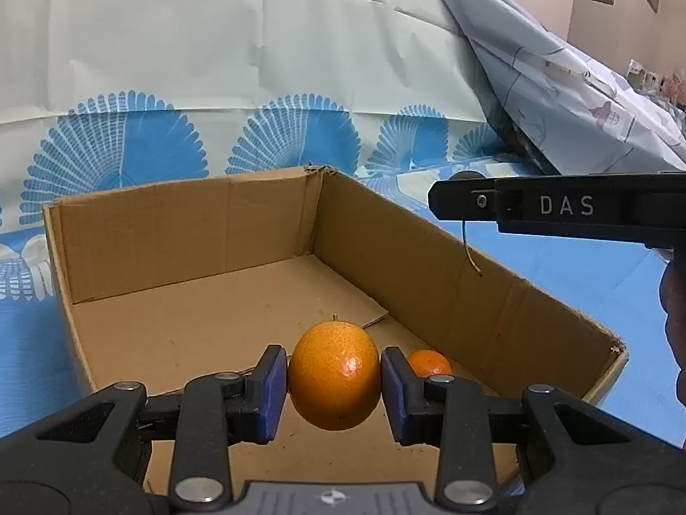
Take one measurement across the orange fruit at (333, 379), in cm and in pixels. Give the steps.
Real span ≈ 3.7 cm
Opposite edges: (333, 320), (333, 430)
Span in pixels = 430 - 320 = 110 px
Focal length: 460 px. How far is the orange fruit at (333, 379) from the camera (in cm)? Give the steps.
Depth = focal length · real span / span in pixels = 460 · 3.7 / 110 = 15.5 cm
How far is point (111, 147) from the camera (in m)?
0.533
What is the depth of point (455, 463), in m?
0.068
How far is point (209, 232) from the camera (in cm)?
42.3
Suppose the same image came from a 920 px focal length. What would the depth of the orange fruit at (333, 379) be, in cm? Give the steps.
Depth = focal length · real span / span in pixels = 920 · 3.7 / 110 = 30.9 cm
